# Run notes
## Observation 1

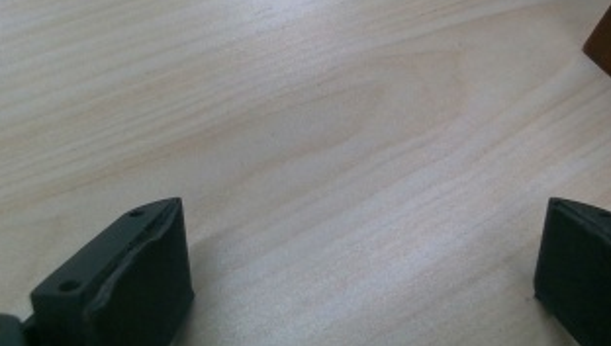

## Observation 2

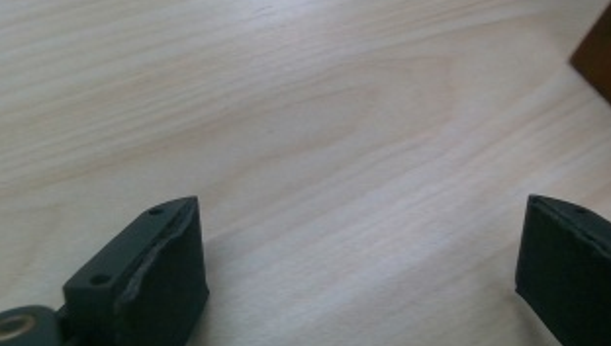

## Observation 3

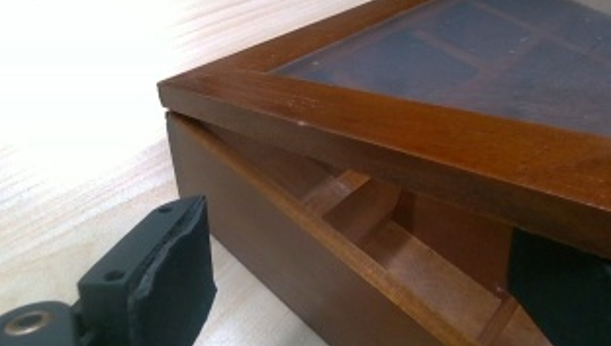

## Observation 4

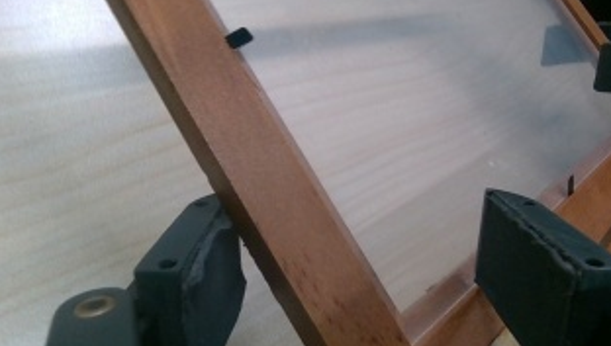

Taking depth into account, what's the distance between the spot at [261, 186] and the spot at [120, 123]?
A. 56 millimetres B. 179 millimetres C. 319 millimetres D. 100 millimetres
D
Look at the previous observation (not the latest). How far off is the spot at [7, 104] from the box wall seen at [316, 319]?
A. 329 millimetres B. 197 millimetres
B
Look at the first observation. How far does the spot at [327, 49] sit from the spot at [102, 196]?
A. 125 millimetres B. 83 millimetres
B
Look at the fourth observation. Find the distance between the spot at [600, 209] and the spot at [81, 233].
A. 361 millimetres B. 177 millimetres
B
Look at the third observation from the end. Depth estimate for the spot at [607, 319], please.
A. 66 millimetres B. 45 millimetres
A
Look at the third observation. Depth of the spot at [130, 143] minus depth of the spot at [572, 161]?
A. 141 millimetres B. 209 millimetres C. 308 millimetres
A
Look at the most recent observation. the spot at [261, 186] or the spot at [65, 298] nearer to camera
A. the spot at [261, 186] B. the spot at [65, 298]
A
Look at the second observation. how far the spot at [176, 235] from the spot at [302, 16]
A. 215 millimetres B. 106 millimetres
B
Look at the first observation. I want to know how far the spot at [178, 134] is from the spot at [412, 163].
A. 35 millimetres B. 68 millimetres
B
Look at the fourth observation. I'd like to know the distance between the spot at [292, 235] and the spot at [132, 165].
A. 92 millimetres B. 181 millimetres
A
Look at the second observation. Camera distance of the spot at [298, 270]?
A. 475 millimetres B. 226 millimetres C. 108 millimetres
C
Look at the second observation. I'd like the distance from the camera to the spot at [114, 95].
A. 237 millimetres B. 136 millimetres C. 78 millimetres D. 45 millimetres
B
